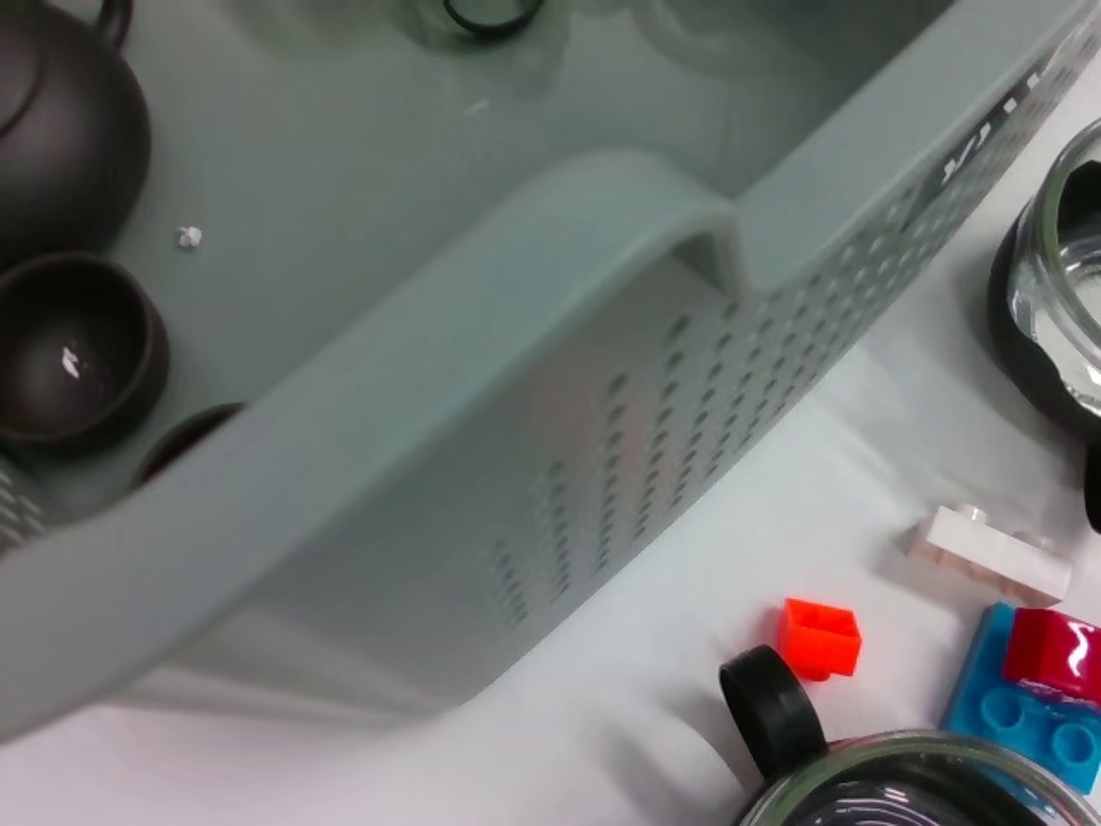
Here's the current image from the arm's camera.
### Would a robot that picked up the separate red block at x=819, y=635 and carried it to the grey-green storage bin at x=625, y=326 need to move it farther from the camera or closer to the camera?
closer

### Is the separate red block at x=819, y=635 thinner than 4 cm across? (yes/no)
yes

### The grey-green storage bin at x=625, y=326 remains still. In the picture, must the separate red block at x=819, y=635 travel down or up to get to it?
up

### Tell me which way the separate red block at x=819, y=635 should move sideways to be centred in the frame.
left

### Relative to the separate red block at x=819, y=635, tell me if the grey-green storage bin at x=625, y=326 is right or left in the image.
left

